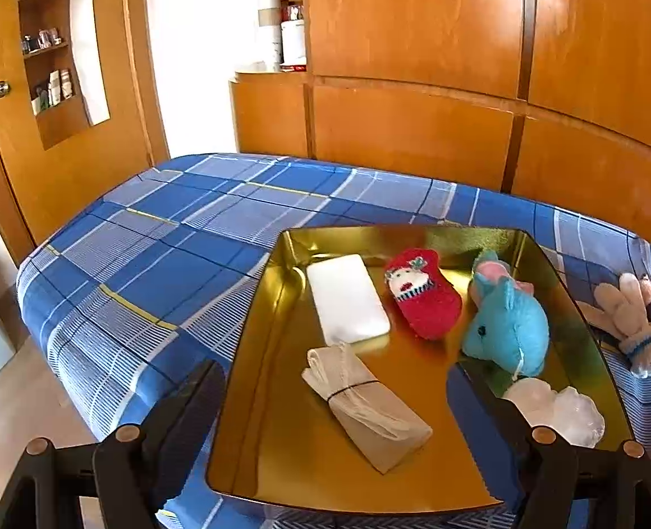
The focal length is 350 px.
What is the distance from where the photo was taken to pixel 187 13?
1.121 metres

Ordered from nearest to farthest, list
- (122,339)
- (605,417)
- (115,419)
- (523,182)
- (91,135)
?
(605,417)
(115,419)
(122,339)
(523,182)
(91,135)

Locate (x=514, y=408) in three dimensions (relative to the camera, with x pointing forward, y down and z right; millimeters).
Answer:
(79, 39, 52)

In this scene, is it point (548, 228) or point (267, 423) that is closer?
point (267, 423)

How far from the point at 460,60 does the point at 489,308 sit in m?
0.402

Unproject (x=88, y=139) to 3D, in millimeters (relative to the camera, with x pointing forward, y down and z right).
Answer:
(1256, -581, -1107)

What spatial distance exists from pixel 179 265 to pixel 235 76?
0.601m

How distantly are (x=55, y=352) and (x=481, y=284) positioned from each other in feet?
1.480

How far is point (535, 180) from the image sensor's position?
0.474m

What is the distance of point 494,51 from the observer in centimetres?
39.7

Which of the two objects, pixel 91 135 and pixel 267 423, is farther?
pixel 91 135

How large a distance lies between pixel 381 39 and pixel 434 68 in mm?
99

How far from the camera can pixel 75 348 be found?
0.965 ft

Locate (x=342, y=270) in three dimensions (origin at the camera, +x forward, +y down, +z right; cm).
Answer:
(33.6, 0.6, 1.6)

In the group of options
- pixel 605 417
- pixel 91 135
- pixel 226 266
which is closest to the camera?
pixel 605 417

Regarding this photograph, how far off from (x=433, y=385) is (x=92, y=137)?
5.592 feet

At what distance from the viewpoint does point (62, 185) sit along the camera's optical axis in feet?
3.953

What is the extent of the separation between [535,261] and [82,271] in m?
0.567

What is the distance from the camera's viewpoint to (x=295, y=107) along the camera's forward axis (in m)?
0.632

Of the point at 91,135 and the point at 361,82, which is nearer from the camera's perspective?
the point at 361,82

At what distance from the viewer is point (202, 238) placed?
44.5 centimetres

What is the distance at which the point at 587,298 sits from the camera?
30.7cm

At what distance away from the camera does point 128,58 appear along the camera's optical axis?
1.254 m
